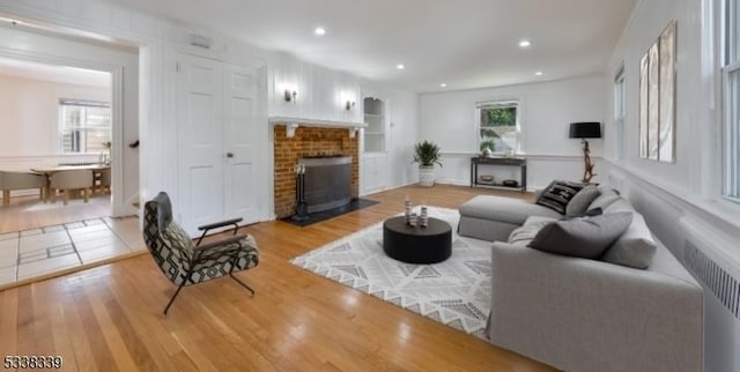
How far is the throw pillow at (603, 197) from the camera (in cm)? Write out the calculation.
Endpoints: (588, 209), (617, 189)
Physical size ≈ 32.5 cm
Size in pixels = √((617 - 588)² + (209 - 189)²) = 35 px
Focal length ≈ 320 px
Distance from the camera = focal length × physical size / size in pixels = 320 × 32.5 / 35 = 297.1 cm
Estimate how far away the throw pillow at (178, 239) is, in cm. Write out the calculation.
Endpoints: (165, 226), (192, 253)
Physical size ≈ 28.0 cm
Size in pixels = √((192 - 165)² + (253 - 226)²) = 38 px
Distance from the camera = focal length × physical size / size in pixels = 320 × 28.0 / 38 = 235.8 cm
